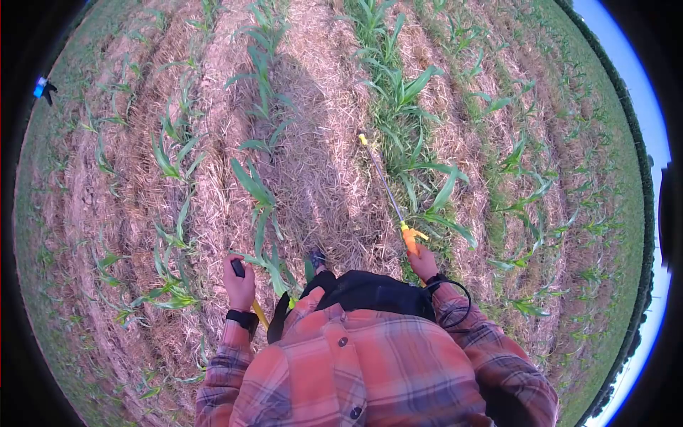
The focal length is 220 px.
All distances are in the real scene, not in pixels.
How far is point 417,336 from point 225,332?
353 millimetres

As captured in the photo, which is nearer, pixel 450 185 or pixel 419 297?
pixel 419 297

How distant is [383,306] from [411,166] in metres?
0.856

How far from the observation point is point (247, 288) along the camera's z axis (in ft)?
1.273

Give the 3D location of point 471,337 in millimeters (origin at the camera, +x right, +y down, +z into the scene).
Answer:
(214, 200, 280)

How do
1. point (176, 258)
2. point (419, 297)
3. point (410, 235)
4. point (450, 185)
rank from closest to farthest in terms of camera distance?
point (419, 297)
point (410, 235)
point (450, 185)
point (176, 258)

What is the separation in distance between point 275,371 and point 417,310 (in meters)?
0.256

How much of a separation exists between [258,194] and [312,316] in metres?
0.675

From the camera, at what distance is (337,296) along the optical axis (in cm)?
37.8

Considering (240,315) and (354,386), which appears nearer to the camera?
(354,386)

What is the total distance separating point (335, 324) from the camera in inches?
9.51

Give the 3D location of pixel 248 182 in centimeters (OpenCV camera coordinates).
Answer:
(-37.7, -14.6, 80.8)

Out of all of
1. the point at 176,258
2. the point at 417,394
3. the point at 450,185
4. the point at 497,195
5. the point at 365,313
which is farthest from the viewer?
the point at 497,195

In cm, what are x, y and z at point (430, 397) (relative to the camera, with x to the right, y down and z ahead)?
(7.9, 16.1, 13.6)

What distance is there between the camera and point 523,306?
1.005 metres

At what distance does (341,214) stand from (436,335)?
981mm

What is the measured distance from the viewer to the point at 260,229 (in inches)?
34.05

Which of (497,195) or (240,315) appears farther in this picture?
(497,195)

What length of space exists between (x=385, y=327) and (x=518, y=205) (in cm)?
133.9

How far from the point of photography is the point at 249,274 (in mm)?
411

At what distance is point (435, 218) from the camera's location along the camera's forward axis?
0.970 metres

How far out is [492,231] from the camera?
4.203 feet

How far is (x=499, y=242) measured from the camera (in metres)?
1.247
